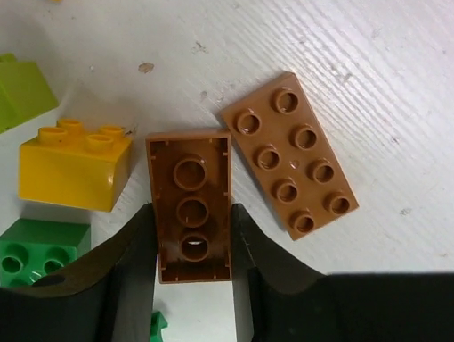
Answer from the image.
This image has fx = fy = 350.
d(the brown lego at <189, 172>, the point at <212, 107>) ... 1.1 in.
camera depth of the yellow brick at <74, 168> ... 4.4 in.
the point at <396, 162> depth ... 6.1 in.
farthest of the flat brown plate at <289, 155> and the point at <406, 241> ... The point at <406, 241>.
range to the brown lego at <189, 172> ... 5.5 in.
